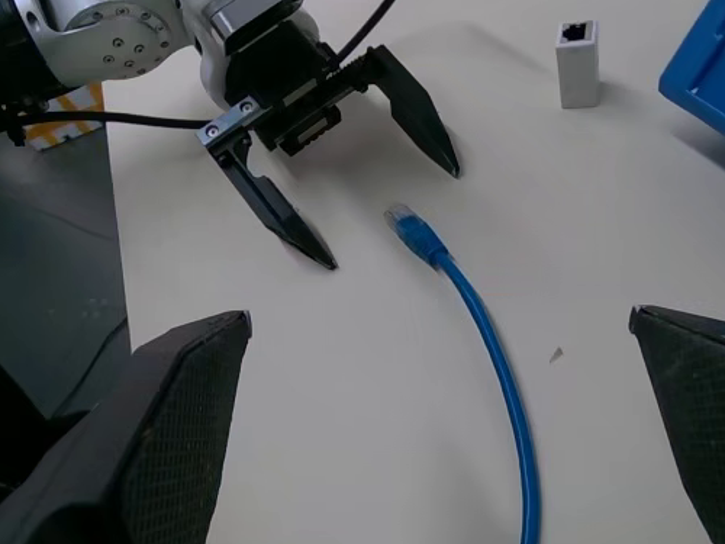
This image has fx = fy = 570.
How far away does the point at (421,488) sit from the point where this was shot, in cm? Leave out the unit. 20.4
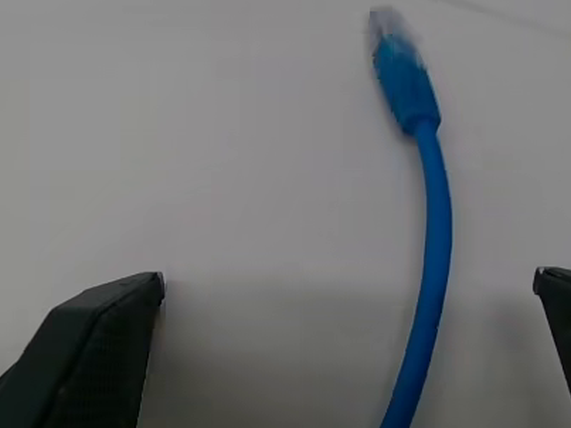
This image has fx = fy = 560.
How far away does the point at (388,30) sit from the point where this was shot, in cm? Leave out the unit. 15.2
